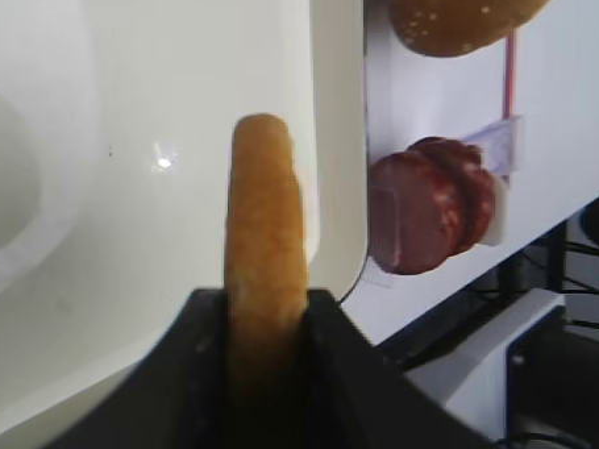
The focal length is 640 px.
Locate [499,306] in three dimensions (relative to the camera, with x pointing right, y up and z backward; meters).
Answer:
(0.150, -0.061, -0.503)

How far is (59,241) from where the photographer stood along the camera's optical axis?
22.7 cm

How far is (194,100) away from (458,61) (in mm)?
199

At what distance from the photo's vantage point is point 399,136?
365 millimetres

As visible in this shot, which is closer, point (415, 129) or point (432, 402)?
point (432, 402)

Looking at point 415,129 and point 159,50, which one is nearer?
point 159,50

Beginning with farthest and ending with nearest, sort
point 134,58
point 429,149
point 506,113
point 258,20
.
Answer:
point 506,113
point 429,149
point 258,20
point 134,58

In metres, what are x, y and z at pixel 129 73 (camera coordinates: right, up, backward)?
(-0.062, 0.056, -0.231)

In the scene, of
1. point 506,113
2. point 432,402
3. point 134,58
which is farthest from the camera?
point 506,113

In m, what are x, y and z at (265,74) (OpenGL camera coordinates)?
(-0.015, 0.066, -0.280)

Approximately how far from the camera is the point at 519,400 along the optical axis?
0.47 meters

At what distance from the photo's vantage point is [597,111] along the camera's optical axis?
551 millimetres

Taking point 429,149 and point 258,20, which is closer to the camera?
point 258,20

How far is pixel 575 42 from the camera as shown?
1.625ft

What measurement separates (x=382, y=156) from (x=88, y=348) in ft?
0.62

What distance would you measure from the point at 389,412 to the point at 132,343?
200 mm

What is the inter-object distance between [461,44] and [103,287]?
0.592 feet

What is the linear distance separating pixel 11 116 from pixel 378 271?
218 millimetres

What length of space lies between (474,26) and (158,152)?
0.462 ft

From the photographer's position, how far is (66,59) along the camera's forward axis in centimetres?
21.3

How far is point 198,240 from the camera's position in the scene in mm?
273

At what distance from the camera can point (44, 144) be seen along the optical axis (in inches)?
8.42

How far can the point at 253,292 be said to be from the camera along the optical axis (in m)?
0.10
